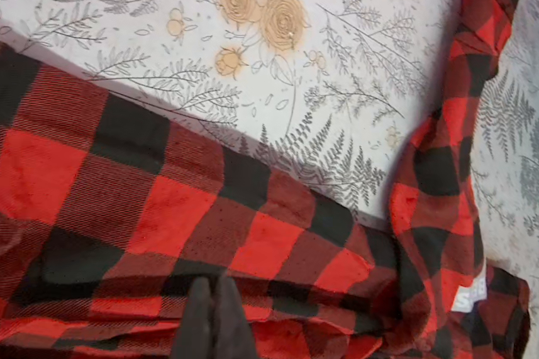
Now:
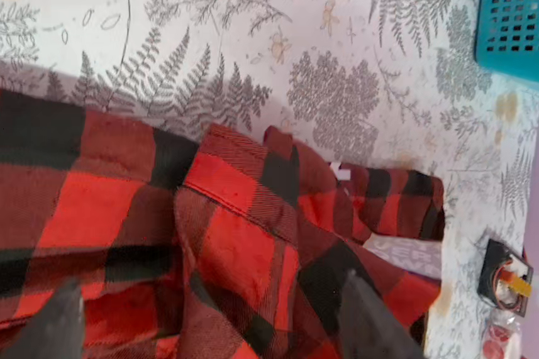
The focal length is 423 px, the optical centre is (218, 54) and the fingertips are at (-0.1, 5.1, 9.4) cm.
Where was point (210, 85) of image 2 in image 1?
[342, 162]
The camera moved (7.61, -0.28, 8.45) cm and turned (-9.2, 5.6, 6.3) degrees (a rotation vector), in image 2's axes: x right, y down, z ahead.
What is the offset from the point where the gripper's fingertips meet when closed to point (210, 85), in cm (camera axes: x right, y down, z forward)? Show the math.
In image 1: (342, 162)
Lens distortion: small
Without the rotation = (342, 162) rotated by (9.2, -5.6, -6.3) degrees = (303, 79)
Disparity in x = 303 − 210 = 93 px
Pixels from centre = 303 − 218 = 85 px
Depth = (focal length × move right − pixels from centre × move ahead) ÷ disparity = (423 × 7.61 − 85 × 8.45) ÷ 93 = (3219.03 − 718.25) ÷ 93 = 2500.78 ÷ 93 = 26.9 cm
Right of the camera ≈ -0.5 cm
Down from the camera ≈ 1.8 cm
Offset = (right, down, depth) − fingertips = (-0.5, 1.8, 26.9) − (-0.1, 5.1, 9.4) = (-0.4, -3.3, 17.5) cm
Between the fingers? no
